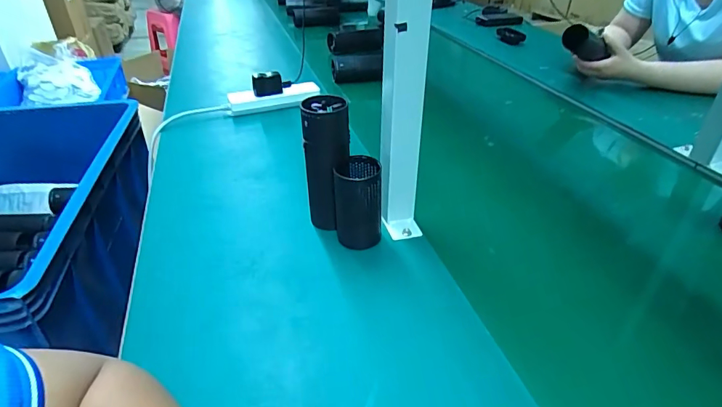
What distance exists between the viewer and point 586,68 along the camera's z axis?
3.253ft

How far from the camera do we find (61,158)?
923 mm

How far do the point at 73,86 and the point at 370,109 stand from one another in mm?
1242

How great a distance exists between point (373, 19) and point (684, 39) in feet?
3.65

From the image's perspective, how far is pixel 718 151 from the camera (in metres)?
0.69

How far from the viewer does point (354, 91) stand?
3.438ft

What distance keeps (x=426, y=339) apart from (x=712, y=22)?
42.26 inches

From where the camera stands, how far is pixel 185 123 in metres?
0.84

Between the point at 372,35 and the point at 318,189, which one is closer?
the point at 318,189

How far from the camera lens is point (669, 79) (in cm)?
96.0

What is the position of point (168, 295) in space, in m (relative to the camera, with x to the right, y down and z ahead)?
(-0.207, 0.099, 0.475)

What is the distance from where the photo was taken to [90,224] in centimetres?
65.4

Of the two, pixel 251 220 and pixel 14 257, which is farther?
pixel 14 257

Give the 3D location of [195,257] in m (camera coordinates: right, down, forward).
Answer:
(-0.199, 0.065, 0.529)

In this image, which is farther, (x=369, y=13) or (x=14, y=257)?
(x=369, y=13)

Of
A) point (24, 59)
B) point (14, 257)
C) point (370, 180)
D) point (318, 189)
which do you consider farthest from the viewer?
point (24, 59)

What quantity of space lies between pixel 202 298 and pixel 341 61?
73.5cm

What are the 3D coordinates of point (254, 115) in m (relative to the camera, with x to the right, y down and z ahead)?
(-0.211, -0.175, 0.872)

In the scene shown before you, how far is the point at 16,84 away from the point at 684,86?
2.10 metres

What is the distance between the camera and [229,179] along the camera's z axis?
2.214ft

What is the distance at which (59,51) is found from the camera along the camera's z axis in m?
1.75

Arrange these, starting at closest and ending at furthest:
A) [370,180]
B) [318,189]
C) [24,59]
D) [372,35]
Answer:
1. [370,180]
2. [318,189]
3. [372,35]
4. [24,59]

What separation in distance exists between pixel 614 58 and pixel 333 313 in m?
0.87
